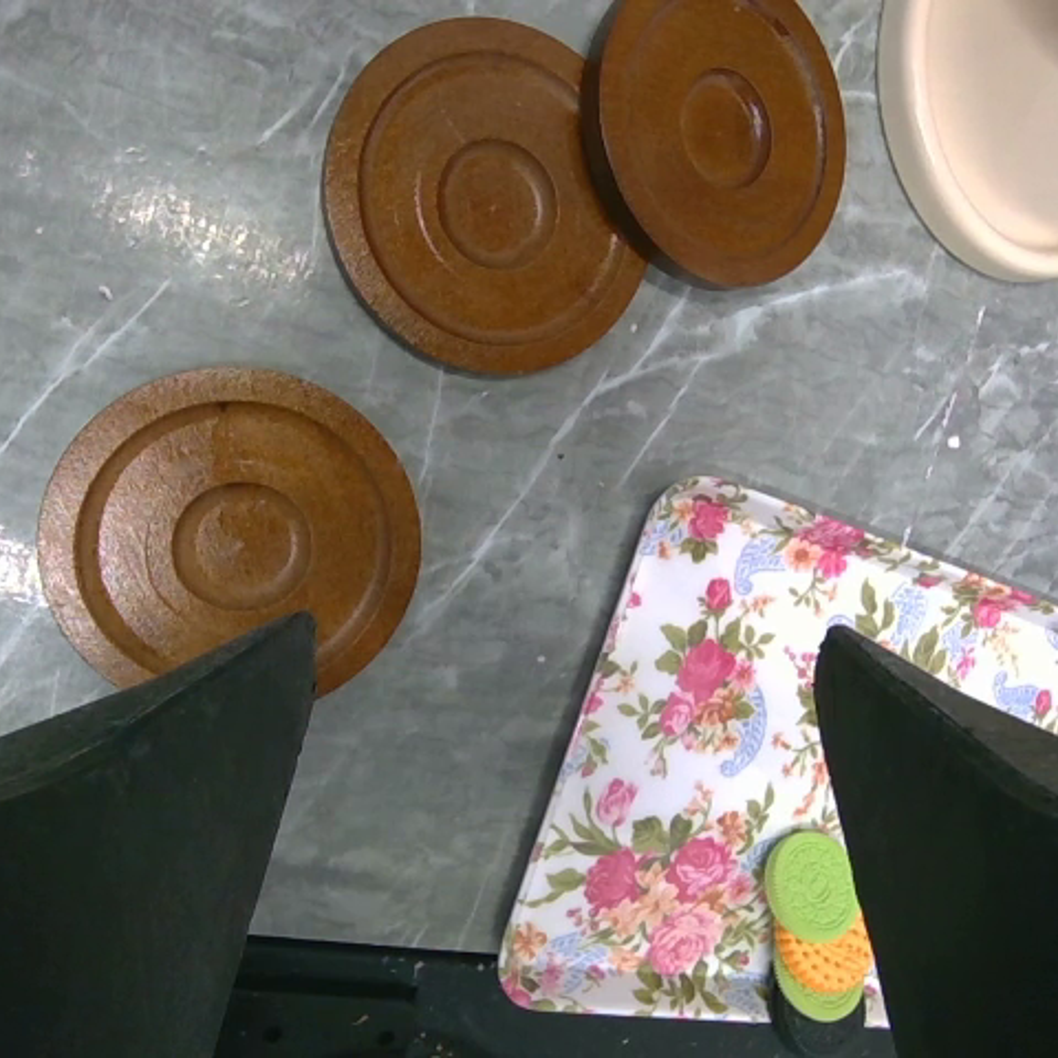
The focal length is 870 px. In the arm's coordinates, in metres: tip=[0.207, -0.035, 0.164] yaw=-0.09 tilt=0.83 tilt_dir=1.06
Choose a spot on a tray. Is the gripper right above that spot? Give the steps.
Tray: at (695, 761)
Going straight down, the gripper lands at: (395, 528)
Offset right in the image ~ 0.121 m
Offset up in the image ~ -0.103 m
Image right, in the arm's axes = (cos(yaw), sin(yaw)) = (cos(-0.09), sin(-0.09)) = (0.996, -0.090)
Image up, in the arm's axes = (-sin(yaw), cos(yaw)) = (0.090, 0.996)
Move = offset right * image right + offset up * image up = 0.121 * (0.996, -0.090) + (-0.103) * (0.090, 0.996) = (0.111, -0.113) m
Goal = tip + move = (0.207, -0.035) + (0.111, -0.113) = (0.318, -0.148) m
Distance to move = sqrt(0.111**2 + (-0.113)**2) = 0.158 m
Lined up (within 0.02 m)? 0.158 >= 0.02, so no
